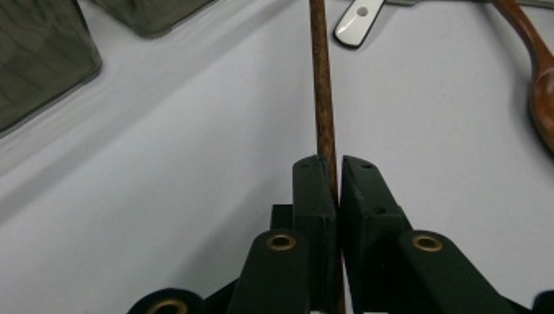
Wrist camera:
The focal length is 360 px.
Range to the spot at (495,282)?
A) 35.3 centimeters
B) 21.7 centimeters
C) 13.3 centimeters
D) 8.2 centimeters
C
What's the distance from my viewpoint to the white ceramic spoon at (371,5)?
A) 19.3 centimeters
B) 10.0 centimeters
C) 37.3 centimeters
A
The brown chopstick at (322,72) further away than the spot at (419,267)?
A) Yes
B) No
A
